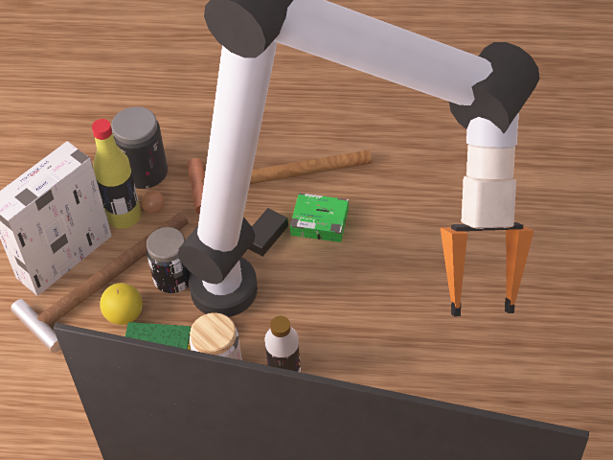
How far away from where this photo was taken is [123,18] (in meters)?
2.349

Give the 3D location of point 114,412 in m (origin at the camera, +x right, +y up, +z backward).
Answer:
(-0.236, -0.224, -1.428)

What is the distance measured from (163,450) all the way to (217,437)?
0.108 metres

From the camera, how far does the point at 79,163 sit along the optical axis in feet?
6.044

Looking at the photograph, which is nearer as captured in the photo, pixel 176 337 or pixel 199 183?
pixel 176 337

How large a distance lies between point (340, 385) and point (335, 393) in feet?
0.056

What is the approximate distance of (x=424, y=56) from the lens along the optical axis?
1420 mm

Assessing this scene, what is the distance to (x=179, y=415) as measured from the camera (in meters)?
1.389

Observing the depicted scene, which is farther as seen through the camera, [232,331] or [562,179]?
[562,179]

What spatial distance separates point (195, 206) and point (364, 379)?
0.442m

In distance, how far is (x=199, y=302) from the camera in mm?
1885

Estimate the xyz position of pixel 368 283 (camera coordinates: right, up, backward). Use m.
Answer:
(0.103, -0.088, -1.934)

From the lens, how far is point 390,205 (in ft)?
6.669

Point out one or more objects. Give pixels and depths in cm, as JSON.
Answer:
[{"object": "box", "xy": [319, 218], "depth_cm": 198.6}, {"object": "block", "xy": [267, 231], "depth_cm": 197.5}]

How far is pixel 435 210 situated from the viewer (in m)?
2.023

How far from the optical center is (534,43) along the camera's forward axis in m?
2.264

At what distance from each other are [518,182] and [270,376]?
3.052ft
